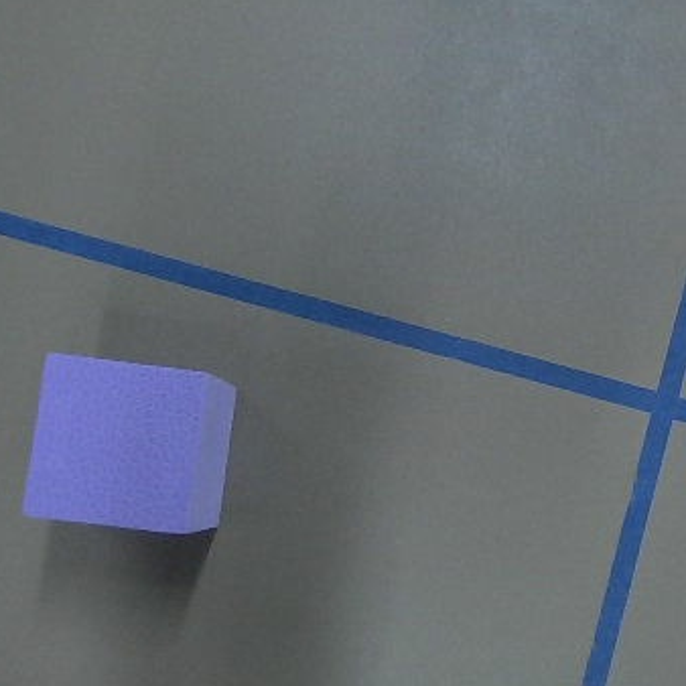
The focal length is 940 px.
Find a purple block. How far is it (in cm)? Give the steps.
Location: (132, 437)
Edges: (119, 526), (140, 367)
Apparent size = sqrt((140 - 119)**2 + (526 - 367)**2) = 160 px
Physical size ~ 6.0 cm
Distance from the camera = focal length * physical size / apparent size = 940 * 6.0 / 160 = 35.2 cm
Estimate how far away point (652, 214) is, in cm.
42.5
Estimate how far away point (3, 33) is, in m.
0.42
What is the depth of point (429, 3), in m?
0.43
